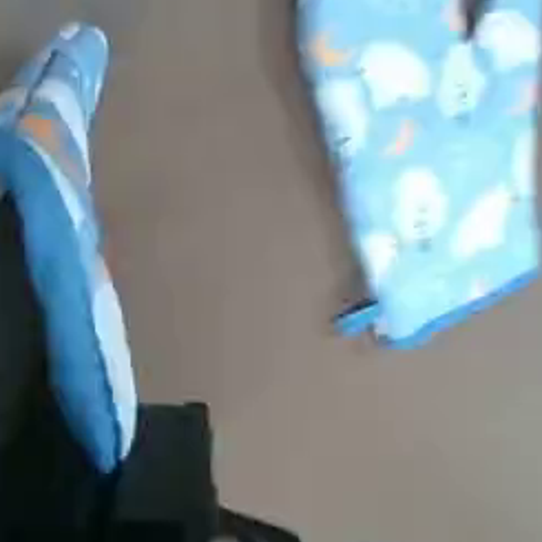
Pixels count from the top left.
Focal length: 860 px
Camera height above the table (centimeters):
42
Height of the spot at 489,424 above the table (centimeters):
0
